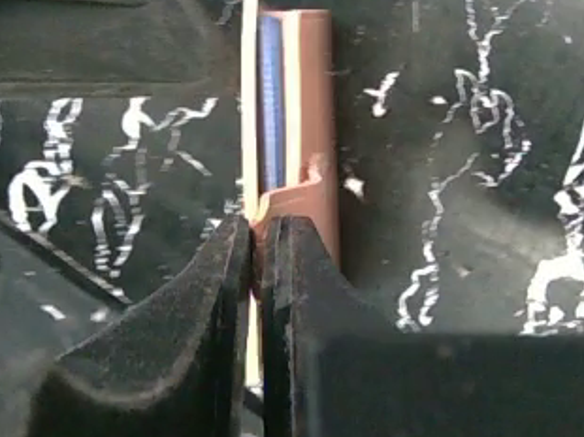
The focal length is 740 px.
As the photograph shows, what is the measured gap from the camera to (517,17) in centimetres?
22.3

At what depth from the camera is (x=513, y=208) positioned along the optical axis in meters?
0.238

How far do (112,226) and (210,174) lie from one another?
5.7cm

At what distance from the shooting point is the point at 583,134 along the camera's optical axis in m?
0.223

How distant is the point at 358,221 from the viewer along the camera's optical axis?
0.263 m

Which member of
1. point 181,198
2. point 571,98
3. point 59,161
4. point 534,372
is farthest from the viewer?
point 59,161

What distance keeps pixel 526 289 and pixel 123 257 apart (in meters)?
0.166

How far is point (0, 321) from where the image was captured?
0.369m

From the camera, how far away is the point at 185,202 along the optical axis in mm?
296

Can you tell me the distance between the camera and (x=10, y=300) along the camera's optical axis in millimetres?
362

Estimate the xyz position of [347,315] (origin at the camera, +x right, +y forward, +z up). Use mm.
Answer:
(7, 93, -12)

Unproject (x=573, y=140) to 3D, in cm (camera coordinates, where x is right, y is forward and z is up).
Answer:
(8.6, 22.4, 2.4)

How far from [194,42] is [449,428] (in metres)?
0.168

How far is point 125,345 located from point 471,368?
0.059 m

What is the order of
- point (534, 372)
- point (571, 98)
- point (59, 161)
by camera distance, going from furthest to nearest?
point (59, 161) > point (571, 98) > point (534, 372)

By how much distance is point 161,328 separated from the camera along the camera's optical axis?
9.4 cm

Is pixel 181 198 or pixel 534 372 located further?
pixel 181 198

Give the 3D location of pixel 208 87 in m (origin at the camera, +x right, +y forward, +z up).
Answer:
(-0.022, 0.193, 0.035)

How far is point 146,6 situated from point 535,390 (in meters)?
0.165

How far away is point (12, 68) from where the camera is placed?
0.544 ft

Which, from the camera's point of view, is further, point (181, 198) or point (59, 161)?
point (59, 161)
